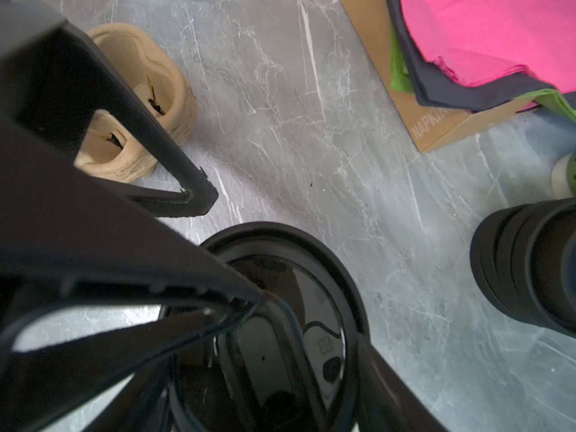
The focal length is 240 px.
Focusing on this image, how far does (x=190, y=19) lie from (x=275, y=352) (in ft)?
1.03

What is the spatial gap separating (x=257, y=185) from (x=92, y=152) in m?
0.13

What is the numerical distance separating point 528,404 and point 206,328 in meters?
0.27

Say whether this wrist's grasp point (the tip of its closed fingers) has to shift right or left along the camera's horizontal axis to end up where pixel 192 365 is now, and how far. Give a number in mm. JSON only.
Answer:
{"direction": "left", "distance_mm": 24}

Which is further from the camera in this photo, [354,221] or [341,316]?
[354,221]

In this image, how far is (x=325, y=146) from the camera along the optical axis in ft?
0.77

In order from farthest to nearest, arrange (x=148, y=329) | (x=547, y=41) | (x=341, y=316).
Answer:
(x=547, y=41) → (x=341, y=316) → (x=148, y=329)

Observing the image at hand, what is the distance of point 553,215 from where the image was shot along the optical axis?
0.594 feet

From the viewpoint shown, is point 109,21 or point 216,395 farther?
point 109,21

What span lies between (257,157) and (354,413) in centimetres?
19.1

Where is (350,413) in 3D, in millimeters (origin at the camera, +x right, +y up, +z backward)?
(20, -61, -84)

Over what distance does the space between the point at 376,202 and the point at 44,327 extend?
310 mm

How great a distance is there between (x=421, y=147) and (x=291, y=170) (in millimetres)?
118

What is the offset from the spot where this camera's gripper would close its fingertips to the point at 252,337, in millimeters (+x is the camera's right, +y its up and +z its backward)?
(-2, 8, 10)

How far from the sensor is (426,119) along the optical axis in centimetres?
21.2

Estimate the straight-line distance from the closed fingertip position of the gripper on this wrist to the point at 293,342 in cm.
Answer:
1.7

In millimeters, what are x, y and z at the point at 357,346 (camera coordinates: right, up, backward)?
(24, -43, -90)

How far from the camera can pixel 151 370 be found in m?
0.07

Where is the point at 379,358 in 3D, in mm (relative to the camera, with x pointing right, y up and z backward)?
(29, -43, -83)

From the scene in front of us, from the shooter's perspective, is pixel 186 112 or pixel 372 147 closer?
pixel 186 112

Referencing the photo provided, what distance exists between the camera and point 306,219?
22.1cm

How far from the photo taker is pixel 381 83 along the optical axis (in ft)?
0.81

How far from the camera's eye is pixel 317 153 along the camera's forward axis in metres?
0.23

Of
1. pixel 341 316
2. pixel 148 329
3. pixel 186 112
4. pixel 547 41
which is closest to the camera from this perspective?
pixel 148 329

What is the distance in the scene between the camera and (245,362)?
0.08m

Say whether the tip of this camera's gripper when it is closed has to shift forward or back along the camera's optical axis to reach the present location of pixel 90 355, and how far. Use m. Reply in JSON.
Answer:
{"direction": "back", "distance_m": 0.040}

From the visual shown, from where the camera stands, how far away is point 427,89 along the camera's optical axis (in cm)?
15.1
